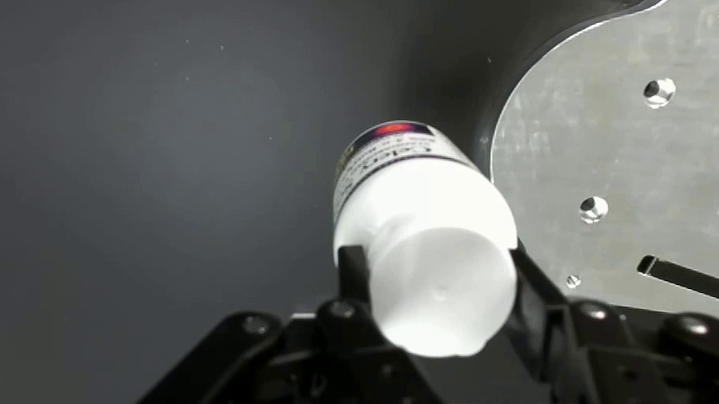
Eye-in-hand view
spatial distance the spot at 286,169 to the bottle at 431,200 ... 20.7 centimetres.
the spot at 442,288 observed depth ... 15.2 centimetres.
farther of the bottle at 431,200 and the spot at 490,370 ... The spot at 490,370.
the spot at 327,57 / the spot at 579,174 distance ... 15.6 centimetres.
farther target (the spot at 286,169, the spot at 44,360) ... The spot at 44,360.
